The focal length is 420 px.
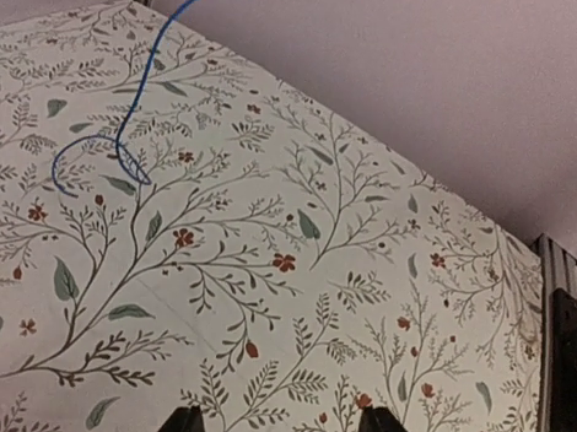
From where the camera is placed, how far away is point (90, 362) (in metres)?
0.202

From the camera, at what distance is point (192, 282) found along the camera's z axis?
10.42 inches

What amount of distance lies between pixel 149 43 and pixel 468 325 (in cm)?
47.6

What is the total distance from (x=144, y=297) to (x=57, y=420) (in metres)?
0.093

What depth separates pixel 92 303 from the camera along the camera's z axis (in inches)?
8.90

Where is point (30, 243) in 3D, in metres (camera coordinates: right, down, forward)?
(-0.166, 0.018, 0.234)

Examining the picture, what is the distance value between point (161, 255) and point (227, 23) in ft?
1.458

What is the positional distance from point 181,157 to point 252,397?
0.683ft

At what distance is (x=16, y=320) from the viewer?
0.197 metres

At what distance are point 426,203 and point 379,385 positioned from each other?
24.3 centimetres

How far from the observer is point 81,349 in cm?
20.4

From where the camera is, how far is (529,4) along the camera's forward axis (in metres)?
0.390

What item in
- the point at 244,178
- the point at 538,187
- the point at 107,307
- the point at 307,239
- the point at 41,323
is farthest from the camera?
the point at 538,187

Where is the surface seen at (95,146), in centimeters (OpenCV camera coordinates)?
(-15.9, -5.7, 31.6)

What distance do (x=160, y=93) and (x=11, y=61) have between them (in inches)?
6.69

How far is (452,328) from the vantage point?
1.063 ft

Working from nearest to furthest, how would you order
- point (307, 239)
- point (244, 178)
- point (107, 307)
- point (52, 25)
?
point (107, 307) < point (307, 239) < point (244, 178) < point (52, 25)

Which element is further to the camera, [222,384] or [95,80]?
[95,80]

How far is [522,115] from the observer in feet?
1.511

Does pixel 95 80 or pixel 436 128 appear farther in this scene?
pixel 436 128

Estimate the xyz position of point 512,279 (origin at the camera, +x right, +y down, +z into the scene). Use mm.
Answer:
(244, 69, 409)

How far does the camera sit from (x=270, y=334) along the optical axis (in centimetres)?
26.0

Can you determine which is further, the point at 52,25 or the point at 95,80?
the point at 52,25
